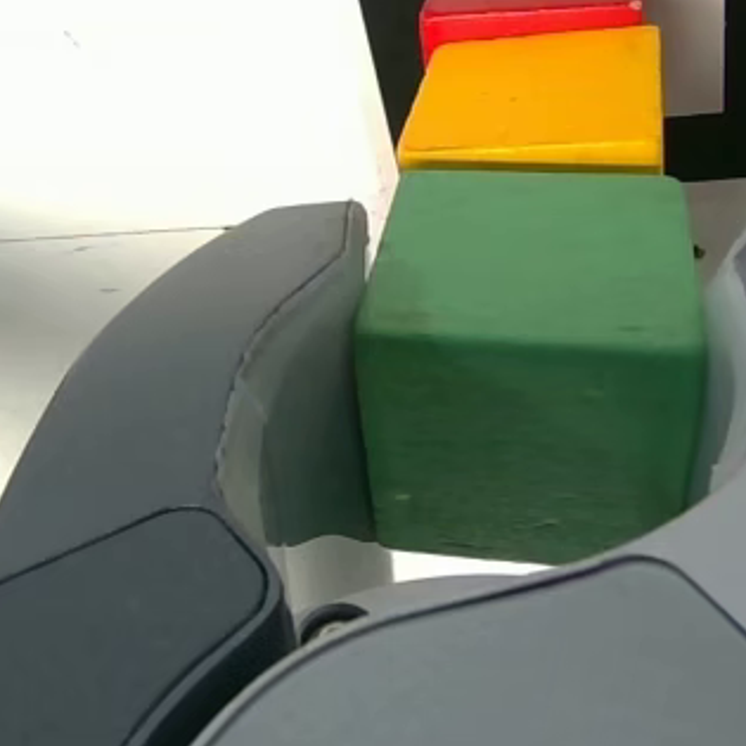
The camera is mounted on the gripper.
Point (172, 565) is 6.5 inches above the work surface.
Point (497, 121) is 2.8 inches above the work surface.
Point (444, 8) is 1.5 inches above the work surface.
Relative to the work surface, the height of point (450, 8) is 1.5 inches.
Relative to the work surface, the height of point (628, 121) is 2.9 inches.
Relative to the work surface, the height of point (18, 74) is 0.0 inches.
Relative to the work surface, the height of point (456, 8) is 1.5 inches.
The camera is 8.0 inches above the work surface.
